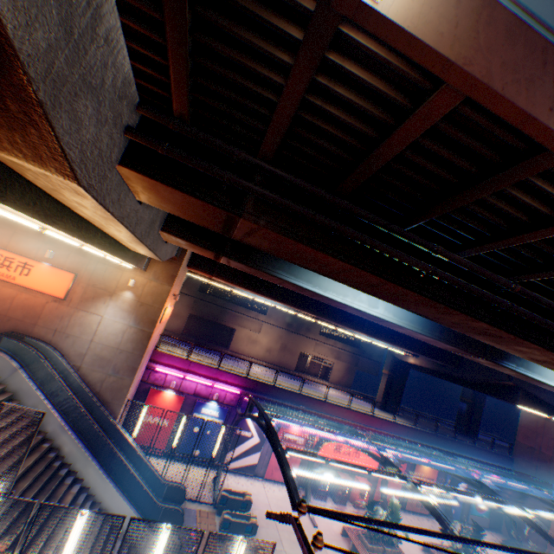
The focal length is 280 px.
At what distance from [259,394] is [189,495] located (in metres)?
7.79

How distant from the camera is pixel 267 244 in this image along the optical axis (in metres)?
7.15

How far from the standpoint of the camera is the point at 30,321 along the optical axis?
15625mm

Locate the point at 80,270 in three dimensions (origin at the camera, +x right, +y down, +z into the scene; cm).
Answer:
(-1163, -39, 1644)

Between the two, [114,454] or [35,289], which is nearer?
[114,454]

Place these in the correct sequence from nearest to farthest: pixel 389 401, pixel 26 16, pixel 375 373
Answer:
1. pixel 26 16
2. pixel 389 401
3. pixel 375 373

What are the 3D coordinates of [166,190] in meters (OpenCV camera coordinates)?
(-2.31, -1.80, 5.80)

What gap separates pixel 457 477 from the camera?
18422mm

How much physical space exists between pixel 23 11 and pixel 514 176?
620 cm

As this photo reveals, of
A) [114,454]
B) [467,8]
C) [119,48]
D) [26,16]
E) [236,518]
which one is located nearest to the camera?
[26,16]

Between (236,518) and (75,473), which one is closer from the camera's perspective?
(75,473)

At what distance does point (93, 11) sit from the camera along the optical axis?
10.7 ft

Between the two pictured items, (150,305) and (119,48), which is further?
(150,305)

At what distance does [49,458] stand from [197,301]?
31.4 meters

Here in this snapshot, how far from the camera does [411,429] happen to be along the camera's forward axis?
26.2 metres

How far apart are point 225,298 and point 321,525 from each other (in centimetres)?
3054

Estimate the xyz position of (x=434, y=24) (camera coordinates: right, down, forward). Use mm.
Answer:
(1717, -2758, 3027)

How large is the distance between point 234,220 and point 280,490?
937 inches

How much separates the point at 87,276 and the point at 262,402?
44.7 ft

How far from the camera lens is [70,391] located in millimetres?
13805

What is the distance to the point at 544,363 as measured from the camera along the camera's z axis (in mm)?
9953

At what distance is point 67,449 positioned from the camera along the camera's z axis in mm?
11961

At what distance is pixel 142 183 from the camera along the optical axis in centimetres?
591
